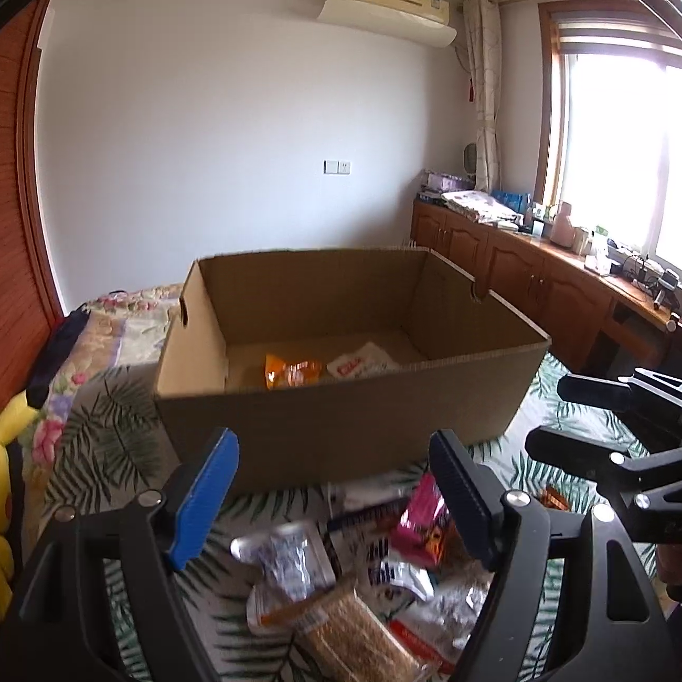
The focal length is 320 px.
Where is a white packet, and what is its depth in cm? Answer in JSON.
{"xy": [361, 362], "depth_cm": 38.5}
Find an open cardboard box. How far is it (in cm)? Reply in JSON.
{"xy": [348, 420], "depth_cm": 20.6}
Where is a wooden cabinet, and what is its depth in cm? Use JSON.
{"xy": [547, 294], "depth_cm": 121.5}
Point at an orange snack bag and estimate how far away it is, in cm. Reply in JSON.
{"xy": [291, 370], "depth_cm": 35.1}
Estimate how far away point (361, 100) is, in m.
1.563
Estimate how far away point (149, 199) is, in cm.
150.7
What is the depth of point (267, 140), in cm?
156.3
